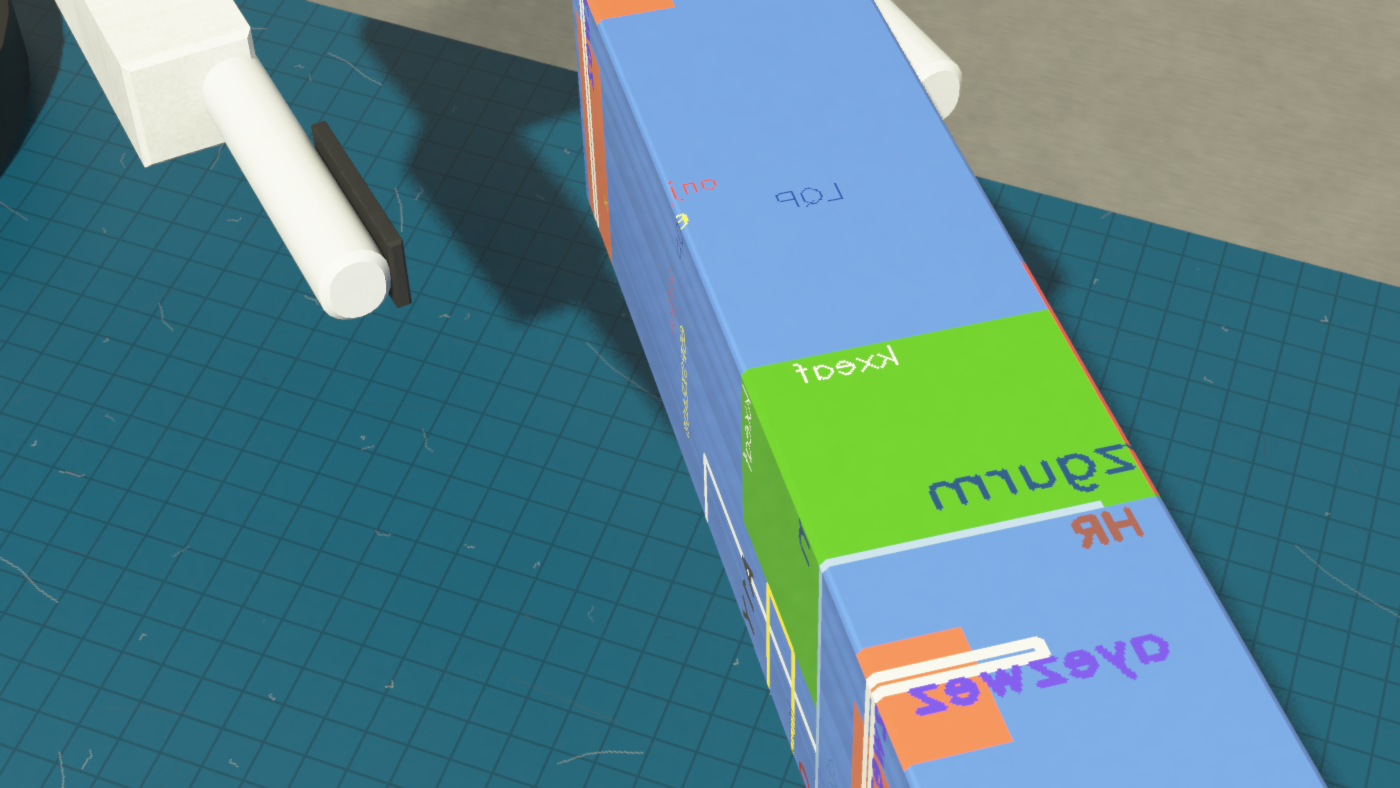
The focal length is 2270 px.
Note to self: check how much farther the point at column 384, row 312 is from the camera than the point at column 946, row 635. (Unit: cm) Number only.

35.1

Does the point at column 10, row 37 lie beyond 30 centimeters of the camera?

Yes.

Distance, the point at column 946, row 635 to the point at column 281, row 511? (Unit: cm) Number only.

33.7

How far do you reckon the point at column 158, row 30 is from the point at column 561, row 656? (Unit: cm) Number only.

22.0

